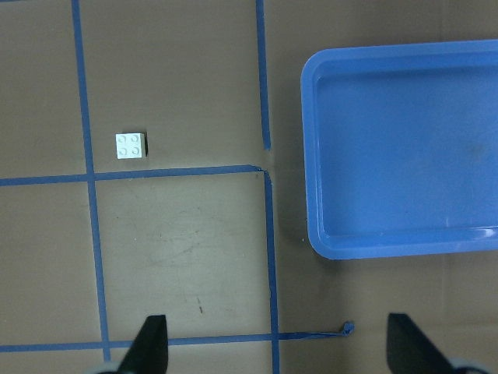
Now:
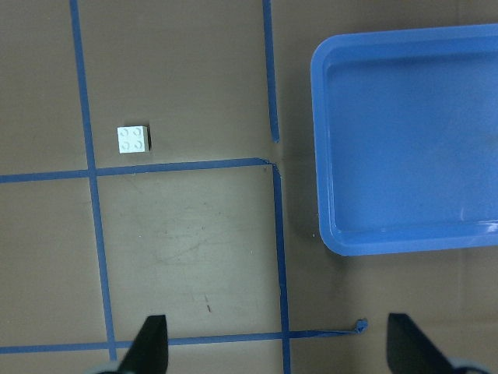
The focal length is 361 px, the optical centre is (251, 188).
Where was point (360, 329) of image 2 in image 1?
[347, 331]
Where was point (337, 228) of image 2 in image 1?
[325, 233]
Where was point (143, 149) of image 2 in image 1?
[140, 155]
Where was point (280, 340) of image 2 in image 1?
[269, 342]
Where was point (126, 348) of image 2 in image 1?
[122, 348]
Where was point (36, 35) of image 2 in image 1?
[40, 45]
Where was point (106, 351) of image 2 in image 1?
[101, 350]
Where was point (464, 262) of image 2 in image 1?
[447, 267]
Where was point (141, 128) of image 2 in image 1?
[138, 135]
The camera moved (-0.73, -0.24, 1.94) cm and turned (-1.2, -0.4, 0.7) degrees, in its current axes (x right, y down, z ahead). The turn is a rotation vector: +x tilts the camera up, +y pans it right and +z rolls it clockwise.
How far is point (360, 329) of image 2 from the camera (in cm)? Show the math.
In image 1: (347, 331)
Lens distortion: small
Without the rotation = (347, 331) rotated by (1.2, 0.4, -0.7) degrees = (351, 321)
Disparity in x = 351 − 360 = -9 px, too small to triangulate
Estimated depth ≈ 49.2 cm
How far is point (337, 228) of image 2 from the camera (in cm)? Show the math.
In image 1: (325, 233)
Lens distortion: small
Without the rotation = (325, 233) rotated by (1.2, 0.4, -0.7) degrees = (328, 224)
Disparity in x = 328 − 337 = -9 px, too small to triangulate
Estimated depth ≈ 47.5 cm
